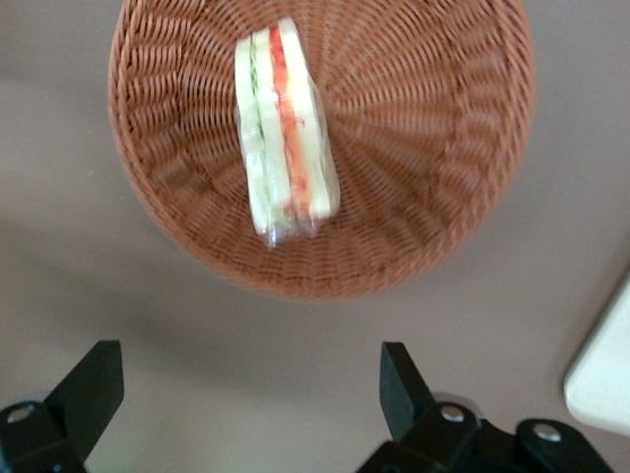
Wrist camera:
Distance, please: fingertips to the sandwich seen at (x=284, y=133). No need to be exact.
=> Distance is 14 cm.
